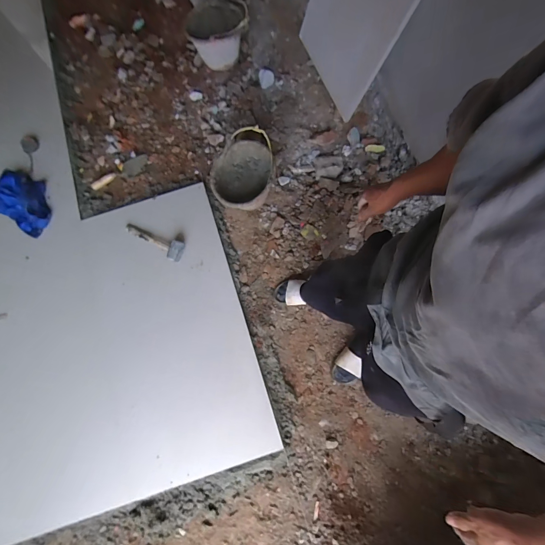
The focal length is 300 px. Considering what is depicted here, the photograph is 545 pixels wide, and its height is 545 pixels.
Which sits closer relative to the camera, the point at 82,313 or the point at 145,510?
the point at 145,510

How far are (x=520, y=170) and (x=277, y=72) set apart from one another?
1691 mm

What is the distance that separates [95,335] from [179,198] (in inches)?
27.53

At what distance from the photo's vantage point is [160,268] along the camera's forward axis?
4.289 feet

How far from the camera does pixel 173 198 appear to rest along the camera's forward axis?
1.38 metres

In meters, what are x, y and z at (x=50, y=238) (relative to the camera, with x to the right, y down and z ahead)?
(-1.008, -0.153, 1.364)

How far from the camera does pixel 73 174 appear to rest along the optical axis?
146.9 centimetres

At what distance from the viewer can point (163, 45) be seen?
1.76m

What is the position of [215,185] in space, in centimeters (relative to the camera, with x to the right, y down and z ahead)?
(-23.7, -36.1, 124.5)

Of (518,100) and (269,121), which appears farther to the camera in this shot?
(269,121)

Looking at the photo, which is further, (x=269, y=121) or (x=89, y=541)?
(x=269, y=121)

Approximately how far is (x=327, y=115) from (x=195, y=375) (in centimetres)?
139.2

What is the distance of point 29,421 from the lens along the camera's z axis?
121.0cm

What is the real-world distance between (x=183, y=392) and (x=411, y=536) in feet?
3.26

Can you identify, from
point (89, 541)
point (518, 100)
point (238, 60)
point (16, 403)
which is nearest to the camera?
point (518, 100)

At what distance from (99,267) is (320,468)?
1.25 meters

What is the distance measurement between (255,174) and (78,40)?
1456 millimetres

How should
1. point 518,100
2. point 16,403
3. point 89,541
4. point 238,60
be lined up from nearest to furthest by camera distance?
point 518,100 → point 89,541 → point 16,403 → point 238,60

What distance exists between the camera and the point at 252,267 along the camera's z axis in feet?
4.36

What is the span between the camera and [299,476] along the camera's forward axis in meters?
1.14

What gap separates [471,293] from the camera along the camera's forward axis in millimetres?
244

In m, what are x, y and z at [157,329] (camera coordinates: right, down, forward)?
(-0.505, 0.249, 1.318)

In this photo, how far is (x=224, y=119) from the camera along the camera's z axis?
1552mm
